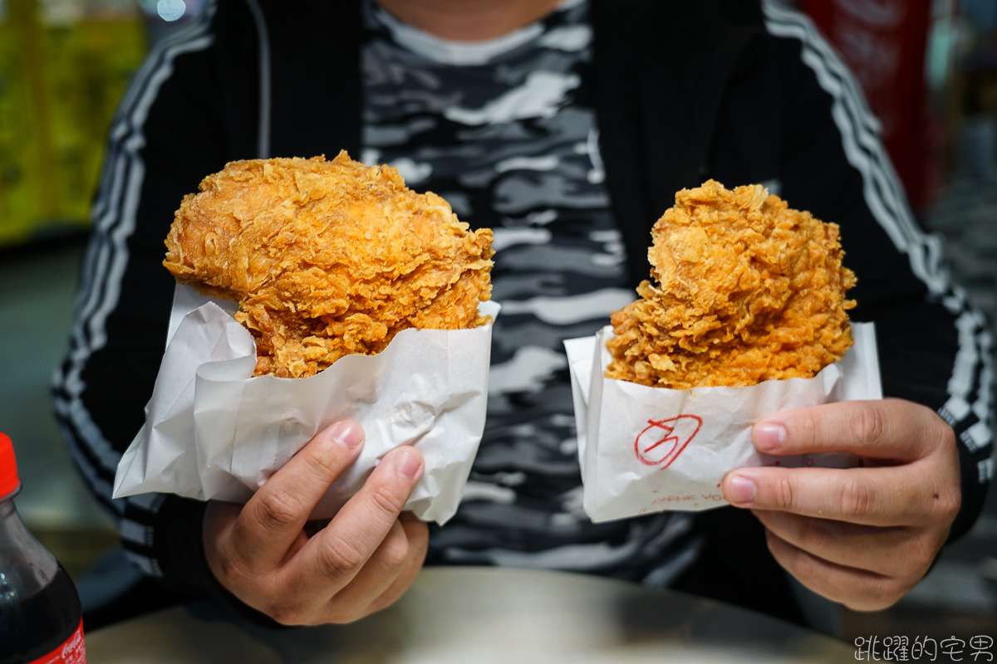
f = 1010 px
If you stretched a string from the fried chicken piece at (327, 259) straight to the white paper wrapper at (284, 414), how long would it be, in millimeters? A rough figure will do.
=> 63
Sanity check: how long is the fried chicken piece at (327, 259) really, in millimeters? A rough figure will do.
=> 130
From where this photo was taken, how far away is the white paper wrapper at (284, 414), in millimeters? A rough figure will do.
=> 397
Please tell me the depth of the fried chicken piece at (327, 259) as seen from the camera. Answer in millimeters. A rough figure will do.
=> 400
